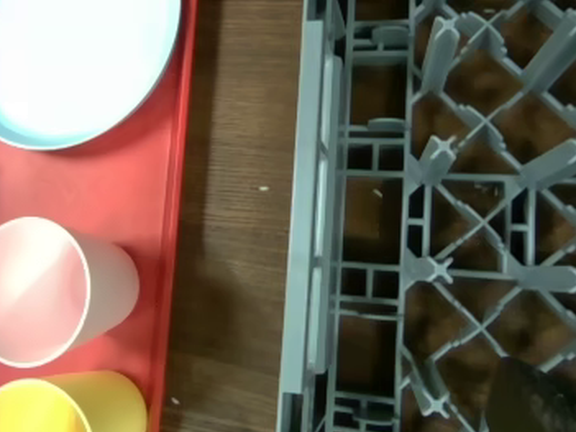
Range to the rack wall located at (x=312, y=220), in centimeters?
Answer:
22.8 cm.
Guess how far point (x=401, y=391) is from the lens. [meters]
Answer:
0.297 m.
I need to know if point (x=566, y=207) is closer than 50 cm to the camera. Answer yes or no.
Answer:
Yes.
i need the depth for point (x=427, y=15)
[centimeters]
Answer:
31.5 cm.
